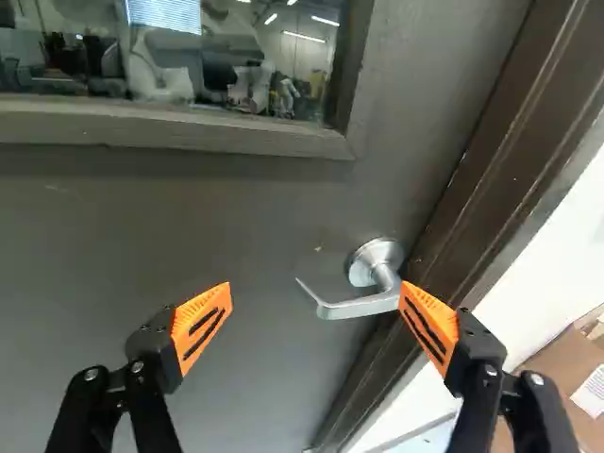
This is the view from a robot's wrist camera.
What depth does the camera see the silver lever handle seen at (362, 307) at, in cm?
The depth is 24.9 cm.
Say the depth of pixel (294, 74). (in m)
Around 0.178 m.
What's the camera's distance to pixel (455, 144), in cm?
That's 24.1 cm.
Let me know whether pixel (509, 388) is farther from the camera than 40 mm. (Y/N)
Y
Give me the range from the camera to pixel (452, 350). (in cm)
11.6 cm.
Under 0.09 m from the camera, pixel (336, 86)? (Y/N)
N
